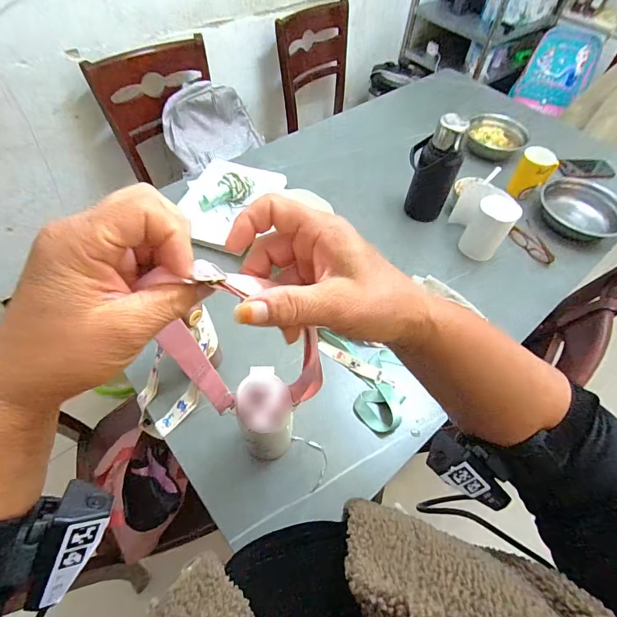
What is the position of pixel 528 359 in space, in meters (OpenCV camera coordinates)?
(0.148, 0.035, 0.242)

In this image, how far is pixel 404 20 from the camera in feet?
5.483

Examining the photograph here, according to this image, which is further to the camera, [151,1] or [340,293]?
[151,1]

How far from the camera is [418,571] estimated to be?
211 mm

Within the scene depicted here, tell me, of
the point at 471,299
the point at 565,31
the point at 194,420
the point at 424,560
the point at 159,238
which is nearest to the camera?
the point at 159,238

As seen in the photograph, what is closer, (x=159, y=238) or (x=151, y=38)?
(x=159, y=238)

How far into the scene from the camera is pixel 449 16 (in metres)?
1.600

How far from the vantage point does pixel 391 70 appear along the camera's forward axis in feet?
5.218

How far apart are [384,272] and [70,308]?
16.8 cm

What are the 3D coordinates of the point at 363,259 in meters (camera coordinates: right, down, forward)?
(0.033, -0.029, 0.217)

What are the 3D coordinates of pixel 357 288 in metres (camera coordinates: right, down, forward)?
(0.028, -0.012, 0.208)

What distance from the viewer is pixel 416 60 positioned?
175.8cm

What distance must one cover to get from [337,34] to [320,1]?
0.128 m

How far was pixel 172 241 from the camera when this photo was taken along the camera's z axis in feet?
0.608

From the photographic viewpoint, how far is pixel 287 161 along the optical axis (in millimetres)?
1085

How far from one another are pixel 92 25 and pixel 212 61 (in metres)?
0.419

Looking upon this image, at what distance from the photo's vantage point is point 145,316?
186 millimetres

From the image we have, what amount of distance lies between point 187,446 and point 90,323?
1.650ft

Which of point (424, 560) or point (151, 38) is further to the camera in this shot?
point (151, 38)

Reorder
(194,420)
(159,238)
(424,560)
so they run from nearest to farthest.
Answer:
1. (159,238)
2. (424,560)
3. (194,420)

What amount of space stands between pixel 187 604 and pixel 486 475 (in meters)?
0.220

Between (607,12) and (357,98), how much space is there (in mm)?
1035

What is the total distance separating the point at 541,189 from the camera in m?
0.900
